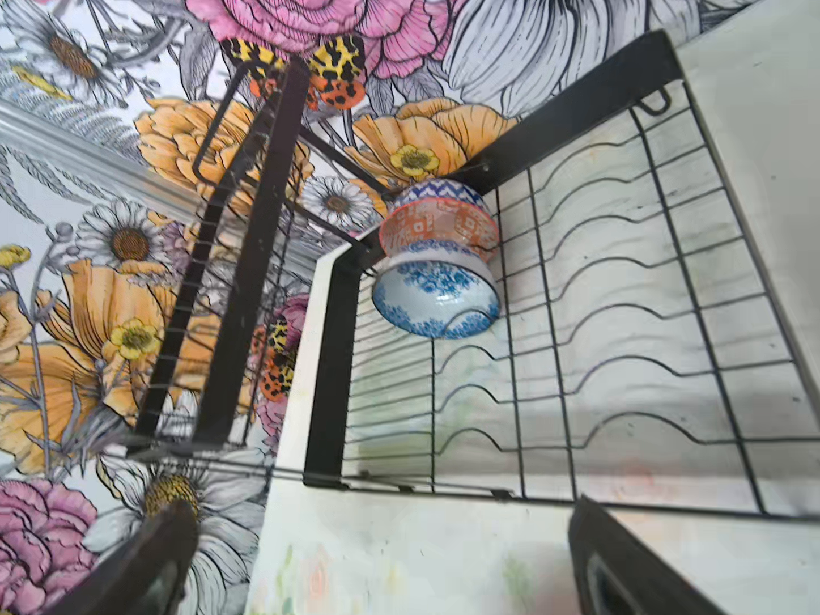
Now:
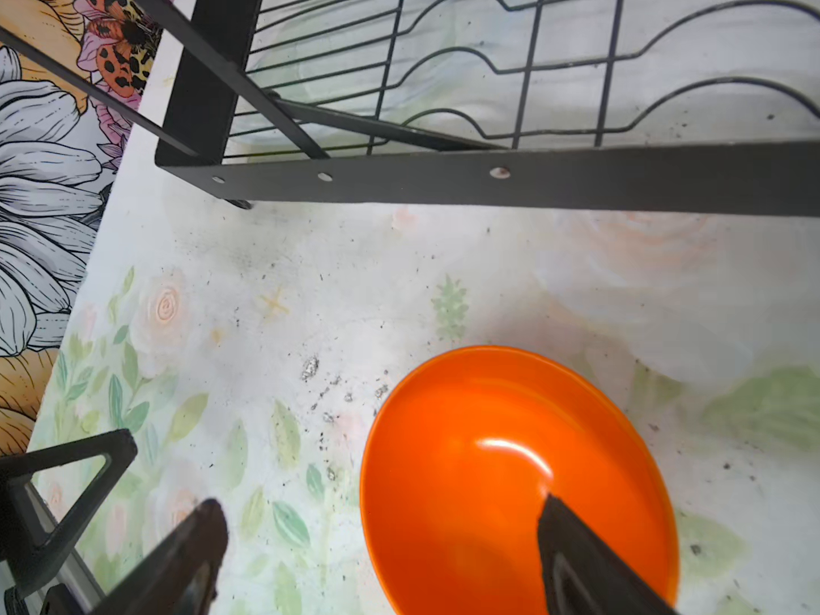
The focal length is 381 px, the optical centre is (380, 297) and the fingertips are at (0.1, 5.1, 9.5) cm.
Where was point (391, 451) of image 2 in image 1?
out of view
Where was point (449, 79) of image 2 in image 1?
[470, 403]
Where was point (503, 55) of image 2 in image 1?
[498, 390]
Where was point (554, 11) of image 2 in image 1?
[520, 359]
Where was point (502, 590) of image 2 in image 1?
out of view
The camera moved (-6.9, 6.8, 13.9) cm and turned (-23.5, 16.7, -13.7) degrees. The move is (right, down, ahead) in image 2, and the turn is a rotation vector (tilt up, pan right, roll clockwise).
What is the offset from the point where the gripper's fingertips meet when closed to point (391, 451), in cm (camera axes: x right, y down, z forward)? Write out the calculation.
Match in image 1: out of view, so can't triangulate
Depth by eye ~ 18.6 cm
Right of the camera ~ 0.5 cm
Down from the camera ~ 7.0 cm
From the fingertips = (right, down, depth) - fingertips = (0.5, 7.0, 18.6) - (0.1, 5.1, 9.5) = (0.4, 1.9, 9.1) cm
Is that point where the fingertips would close? no
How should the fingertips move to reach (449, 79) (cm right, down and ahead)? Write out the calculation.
Match in image 1: (470, 403)
Lens distortion: small, but non-square pixels can throw off triangulation
Depth by eye ~ 22.9 cm
Right of the camera ~ 4.1 cm
Down from the camera ~ -12.3 cm
From the fingertips = (right, down, depth) - fingertips = (4.1, -12.3, 22.9) - (0.1, 5.1, 9.5) = (4.0, -17.4, 13.4) cm
Is that point where the fingertips would close? no
